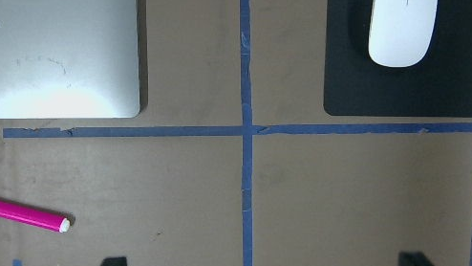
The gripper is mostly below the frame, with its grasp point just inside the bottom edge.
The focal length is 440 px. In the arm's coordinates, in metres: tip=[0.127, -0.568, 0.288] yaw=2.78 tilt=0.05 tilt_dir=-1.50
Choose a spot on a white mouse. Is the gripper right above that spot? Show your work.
White mouse: pixel (404, 4)
Where the gripper would land: (246, 141)
Gap right in the image ≈ 0.147 m
Gap up in the image ≈ 0.127 m
Image right, in the arm's axes = (cos(yaw), sin(yaw)) = (cos(2.78), sin(2.78)) = (-0.935, 0.354)
Image up, in the arm's axes = (-sin(yaw), cos(yaw)) = (-0.354, -0.935)
Move = gap right * image right + gap up * image up = 0.147 * (-0.935, 0.354) + 0.127 * (-0.354, -0.935) = (-0.182, -0.067) m
Target = tip + move = (0.127, -0.568) + (-0.182, -0.067) = (-0.055, -0.635) m
Distance to move = sqrt((-0.182)^2 + (-0.067)^2) = 0.194 m
Lined up (within 0.02 m)? 0.194 >= 0.02, so no
